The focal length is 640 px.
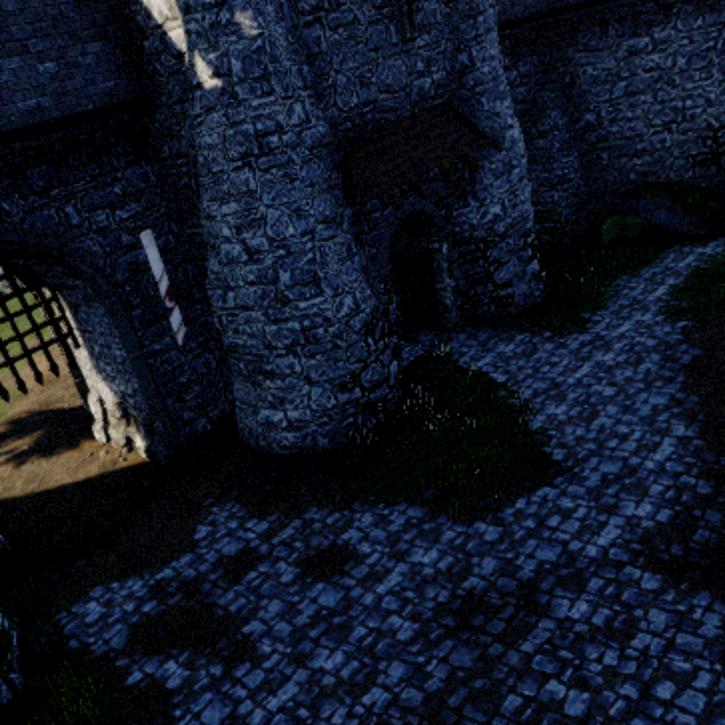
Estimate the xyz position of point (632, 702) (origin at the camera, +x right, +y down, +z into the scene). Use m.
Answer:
(3.46, 4.41, 8.11)

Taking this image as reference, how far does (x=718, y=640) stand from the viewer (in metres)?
8.83

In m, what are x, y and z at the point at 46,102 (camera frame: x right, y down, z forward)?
(-6.43, -5.19, 13.12)

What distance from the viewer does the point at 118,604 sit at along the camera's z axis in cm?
1190

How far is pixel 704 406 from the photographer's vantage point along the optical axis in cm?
1433

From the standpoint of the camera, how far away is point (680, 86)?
25.1m

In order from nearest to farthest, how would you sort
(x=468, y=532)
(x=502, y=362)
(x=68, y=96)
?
(x=468, y=532), (x=68, y=96), (x=502, y=362)

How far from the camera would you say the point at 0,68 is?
12.4 metres

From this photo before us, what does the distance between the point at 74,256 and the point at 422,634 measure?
1079cm

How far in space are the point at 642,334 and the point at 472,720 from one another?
41.5ft

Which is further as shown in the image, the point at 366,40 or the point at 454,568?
the point at 366,40

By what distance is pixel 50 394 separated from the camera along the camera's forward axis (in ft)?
78.1

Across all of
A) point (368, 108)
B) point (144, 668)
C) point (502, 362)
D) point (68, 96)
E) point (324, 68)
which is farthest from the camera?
point (502, 362)

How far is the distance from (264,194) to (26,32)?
5.42 m

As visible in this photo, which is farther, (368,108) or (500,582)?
(368,108)

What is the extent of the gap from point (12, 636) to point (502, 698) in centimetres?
862

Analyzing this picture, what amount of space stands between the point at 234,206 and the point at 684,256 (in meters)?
15.9

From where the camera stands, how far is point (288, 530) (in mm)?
13067

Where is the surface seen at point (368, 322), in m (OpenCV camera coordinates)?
(0.10, -0.89, 15.92)

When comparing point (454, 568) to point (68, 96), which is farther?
point (68, 96)

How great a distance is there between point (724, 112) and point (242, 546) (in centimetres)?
2355

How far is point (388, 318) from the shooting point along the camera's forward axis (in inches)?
705

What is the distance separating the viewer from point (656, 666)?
859 centimetres
